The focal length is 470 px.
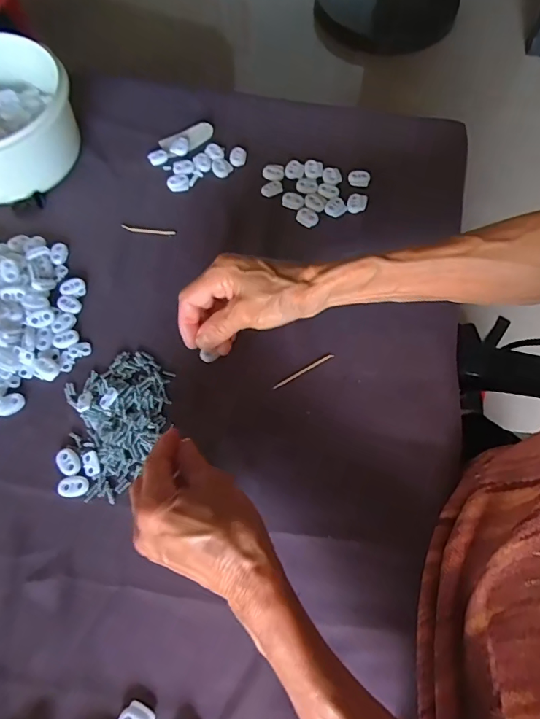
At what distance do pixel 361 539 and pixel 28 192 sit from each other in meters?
0.443

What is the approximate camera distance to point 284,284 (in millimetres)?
337

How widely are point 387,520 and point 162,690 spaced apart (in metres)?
0.194

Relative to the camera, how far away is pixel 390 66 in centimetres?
136.8

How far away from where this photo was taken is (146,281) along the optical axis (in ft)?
1.457

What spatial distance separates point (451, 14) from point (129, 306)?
141.6cm

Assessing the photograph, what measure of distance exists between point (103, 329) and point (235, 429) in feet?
0.498

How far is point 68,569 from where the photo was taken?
1.112 ft

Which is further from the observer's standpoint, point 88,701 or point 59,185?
point 59,185

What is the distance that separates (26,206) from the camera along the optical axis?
0.459 meters

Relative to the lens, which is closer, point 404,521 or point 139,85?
point 404,521

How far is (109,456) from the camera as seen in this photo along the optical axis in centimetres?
36.5

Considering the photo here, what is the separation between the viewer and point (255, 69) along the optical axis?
217.9 centimetres

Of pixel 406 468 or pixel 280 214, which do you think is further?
pixel 280 214

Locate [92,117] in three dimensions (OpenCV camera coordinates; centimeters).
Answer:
(-18.8, -25.7, 49.3)

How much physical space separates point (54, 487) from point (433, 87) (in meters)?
1.620

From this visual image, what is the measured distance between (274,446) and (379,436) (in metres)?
0.087

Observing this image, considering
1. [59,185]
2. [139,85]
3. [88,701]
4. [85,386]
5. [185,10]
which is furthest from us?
[185,10]

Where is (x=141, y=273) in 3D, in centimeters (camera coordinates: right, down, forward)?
(-12.3, -8.2, 44.6)

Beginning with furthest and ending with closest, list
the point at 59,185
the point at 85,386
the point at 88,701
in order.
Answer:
the point at 59,185
the point at 85,386
the point at 88,701

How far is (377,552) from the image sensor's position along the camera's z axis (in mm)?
345

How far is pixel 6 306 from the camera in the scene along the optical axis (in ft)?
1.330

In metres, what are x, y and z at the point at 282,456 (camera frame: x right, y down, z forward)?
(0.010, 0.078, 0.372)
